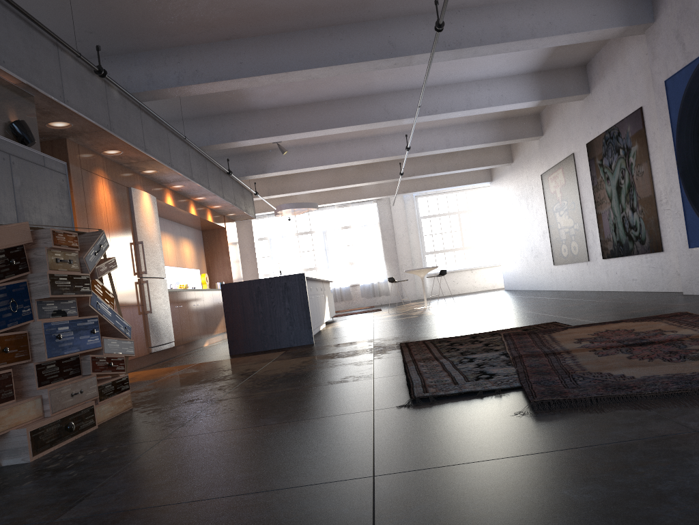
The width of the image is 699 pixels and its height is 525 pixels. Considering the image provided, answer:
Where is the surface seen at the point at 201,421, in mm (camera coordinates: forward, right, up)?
(3497, -1003, -842)

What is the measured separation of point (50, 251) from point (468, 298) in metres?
13.8

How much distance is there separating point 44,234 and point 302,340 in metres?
4.77

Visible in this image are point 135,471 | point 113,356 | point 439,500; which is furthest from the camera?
point 113,356

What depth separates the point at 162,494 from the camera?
2160 millimetres

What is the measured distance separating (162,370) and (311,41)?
4.45 metres

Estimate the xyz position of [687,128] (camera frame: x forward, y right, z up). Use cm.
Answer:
(721, 372, 176)

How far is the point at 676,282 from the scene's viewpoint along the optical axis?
8.42m

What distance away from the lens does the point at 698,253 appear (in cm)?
735

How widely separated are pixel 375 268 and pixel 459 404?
743 inches

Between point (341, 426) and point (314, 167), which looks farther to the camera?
point (314, 167)

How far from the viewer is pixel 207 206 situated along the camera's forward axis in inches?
478

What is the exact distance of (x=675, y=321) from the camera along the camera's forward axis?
16.0 ft

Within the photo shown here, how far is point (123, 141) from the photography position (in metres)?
7.02

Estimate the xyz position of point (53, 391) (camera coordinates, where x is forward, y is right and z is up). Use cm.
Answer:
(340, -181, -65)

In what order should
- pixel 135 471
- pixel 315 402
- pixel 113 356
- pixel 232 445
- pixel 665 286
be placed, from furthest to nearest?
pixel 665 286 → pixel 113 356 → pixel 315 402 → pixel 232 445 → pixel 135 471

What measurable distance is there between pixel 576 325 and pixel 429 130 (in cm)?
841

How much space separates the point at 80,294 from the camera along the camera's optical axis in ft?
12.5

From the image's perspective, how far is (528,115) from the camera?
13447 millimetres

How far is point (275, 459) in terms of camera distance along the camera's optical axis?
244 centimetres

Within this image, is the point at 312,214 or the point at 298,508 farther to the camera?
the point at 312,214

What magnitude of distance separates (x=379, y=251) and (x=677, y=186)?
577 inches

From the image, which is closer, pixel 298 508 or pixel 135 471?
pixel 298 508
